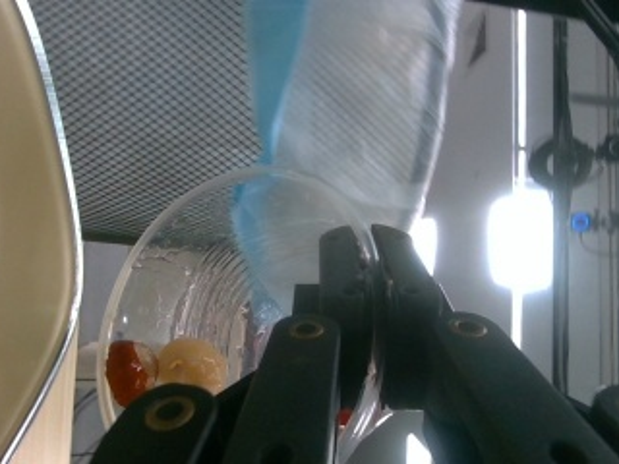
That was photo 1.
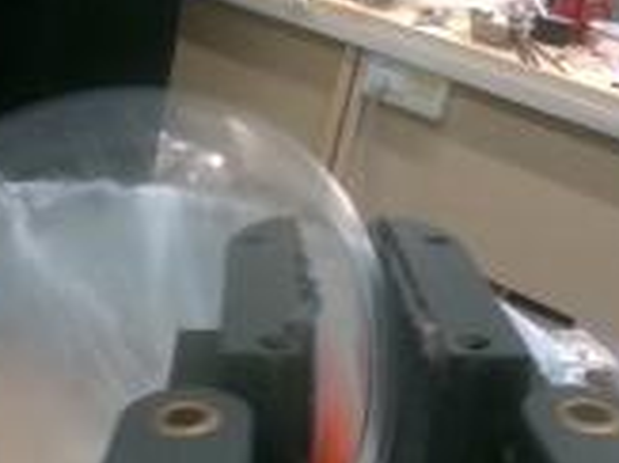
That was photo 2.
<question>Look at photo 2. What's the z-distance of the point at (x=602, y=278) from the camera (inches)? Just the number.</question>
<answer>56.5</answer>
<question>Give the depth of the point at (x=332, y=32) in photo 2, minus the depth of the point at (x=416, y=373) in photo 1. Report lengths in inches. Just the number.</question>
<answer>56.7</answer>
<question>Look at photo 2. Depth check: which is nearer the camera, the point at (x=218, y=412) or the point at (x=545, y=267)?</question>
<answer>point at (x=218, y=412)</answer>
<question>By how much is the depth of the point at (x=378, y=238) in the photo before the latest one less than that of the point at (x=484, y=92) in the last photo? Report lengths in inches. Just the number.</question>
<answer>52.2</answer>
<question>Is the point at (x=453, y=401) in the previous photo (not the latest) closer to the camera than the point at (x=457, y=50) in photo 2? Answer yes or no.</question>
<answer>yes</answer>
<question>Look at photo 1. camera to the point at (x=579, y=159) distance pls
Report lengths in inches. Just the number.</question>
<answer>38.4</answer>
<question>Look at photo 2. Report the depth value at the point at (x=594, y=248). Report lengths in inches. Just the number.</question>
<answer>56.1</answer>
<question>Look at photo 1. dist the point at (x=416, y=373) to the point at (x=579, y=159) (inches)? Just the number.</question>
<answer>43.8</answer>
